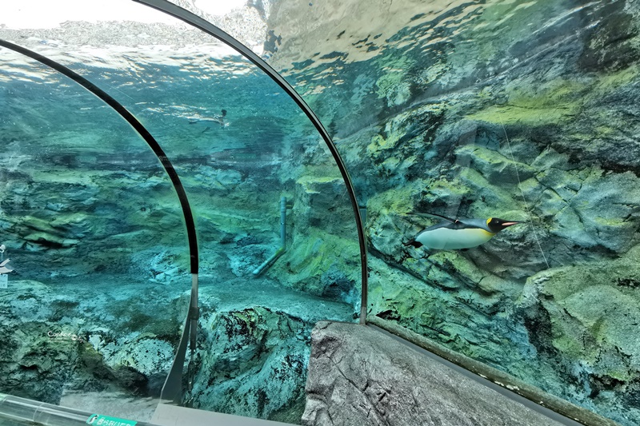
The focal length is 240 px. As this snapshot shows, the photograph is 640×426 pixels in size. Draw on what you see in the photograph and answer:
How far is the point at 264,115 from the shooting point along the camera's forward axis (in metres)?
3.70

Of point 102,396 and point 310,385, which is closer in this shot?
point 310,385

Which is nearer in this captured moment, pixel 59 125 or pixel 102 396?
pixel 102 396

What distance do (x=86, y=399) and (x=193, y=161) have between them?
3.24 m

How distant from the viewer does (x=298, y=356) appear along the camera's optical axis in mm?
3053

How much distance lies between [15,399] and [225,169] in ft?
10.6

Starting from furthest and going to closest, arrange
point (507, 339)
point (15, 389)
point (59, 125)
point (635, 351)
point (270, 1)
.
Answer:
1. point (59, 125)
2. point (15, 389)
3. point (270, 1)
4. point (507, 339)
5. point (635, 351)

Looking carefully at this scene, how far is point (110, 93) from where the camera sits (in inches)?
116

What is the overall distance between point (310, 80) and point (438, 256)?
271cm

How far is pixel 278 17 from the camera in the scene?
2.65 meters

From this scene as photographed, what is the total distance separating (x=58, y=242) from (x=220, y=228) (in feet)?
7.91

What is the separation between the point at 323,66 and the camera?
10.1ft

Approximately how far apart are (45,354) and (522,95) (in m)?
6.08

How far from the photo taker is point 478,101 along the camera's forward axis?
2402mm

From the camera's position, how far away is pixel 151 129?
3.38 meters

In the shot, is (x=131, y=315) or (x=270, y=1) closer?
(x=270, y=1)

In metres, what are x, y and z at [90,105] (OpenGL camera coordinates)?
(-3.40, 1.60, -3.57)

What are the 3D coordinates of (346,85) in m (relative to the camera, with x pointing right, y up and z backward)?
(0.35, 1.69, -3.18)

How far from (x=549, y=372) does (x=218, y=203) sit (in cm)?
426

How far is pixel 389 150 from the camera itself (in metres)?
3.17

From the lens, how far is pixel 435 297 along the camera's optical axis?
8.91 ft

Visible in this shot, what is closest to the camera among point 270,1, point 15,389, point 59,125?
point 270,1

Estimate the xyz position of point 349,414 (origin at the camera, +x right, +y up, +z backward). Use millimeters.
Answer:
(214, -1475, -1767)
